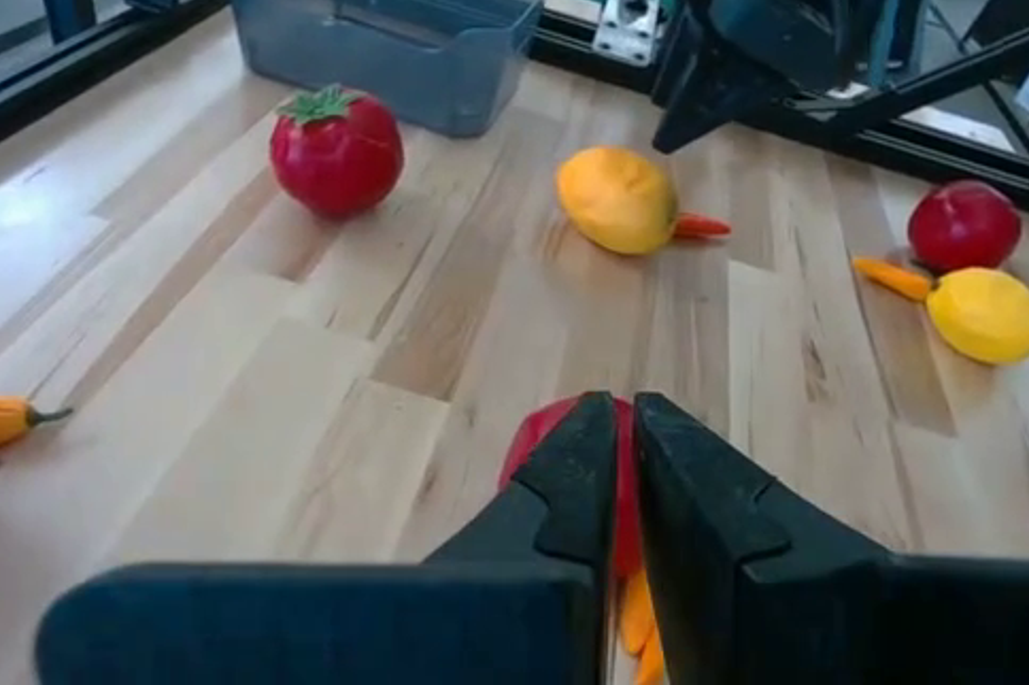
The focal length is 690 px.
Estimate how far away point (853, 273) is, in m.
0.465
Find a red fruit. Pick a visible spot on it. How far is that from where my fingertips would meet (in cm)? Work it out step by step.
Where the fingertips would meet: at (629, 428), depth ≈ 11.0 cm
Red fruit: at (336, 154), depth ≈ 34.5 cm
Forward = object depth − fingertip depth = 34.5 − 11.0 = 23.5 cm
Right of the fingertips ≈ -12.5 cm
Down from the fingertips ≈ -9.6 cm
Straight-line distance = √(forward² + right² + down²) = √(23.5² + (-12.5)² + (-9.6)²) = 28.3 cm
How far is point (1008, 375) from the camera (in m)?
0.421
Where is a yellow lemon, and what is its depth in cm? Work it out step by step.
Pixel: (989, 313)
Edges: (986, 269), (986, 362)
Size in pixels = 362 − 269 = 93 px
Real size ≈ 5.6 cm
Distance from the camera = focal length × real size / size in pixels = 690 × 5.6 / 93 = 41.5 cm
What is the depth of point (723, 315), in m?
0.399
